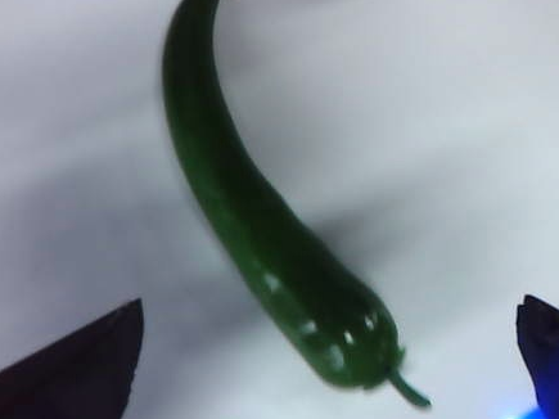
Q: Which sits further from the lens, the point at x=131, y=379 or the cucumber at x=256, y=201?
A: the cucumber at x=256, y=201
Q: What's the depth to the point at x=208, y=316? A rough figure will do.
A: approximately 0.21 m
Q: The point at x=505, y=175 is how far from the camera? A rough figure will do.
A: approximately 0.23 m
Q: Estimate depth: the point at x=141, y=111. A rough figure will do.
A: approximately 0.21 m
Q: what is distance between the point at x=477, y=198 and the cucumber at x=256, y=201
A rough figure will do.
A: approximately 0.10 m
